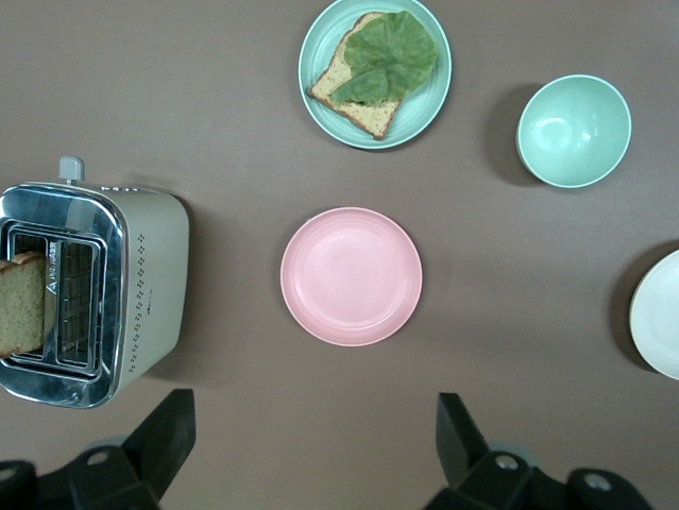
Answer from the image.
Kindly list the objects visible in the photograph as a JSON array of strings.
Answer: ["toaster", "bread in the toaster", "turquoise plate", "bread slice with a green leaf", "pink plate", "turquoise bowl", "white round dish", "black gripper fingers"]
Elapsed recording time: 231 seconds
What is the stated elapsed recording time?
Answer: 231 seconds
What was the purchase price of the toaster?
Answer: The price of the toaster cannot be determined from the photograph.
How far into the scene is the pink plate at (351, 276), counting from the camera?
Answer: Measured from the camera, the pink plate at (351, 276) is 23 inches away.
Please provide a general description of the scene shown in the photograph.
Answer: The photograph shows a greyish-brown surface viewed from above, with a toaster holding bread on the left and several pieces of round tableware. One turquoise plate holds a slice of bread topped with a green leaf, while a pink plate in the middle is empty. Two black gripper fingers are visible at the bottom edge.
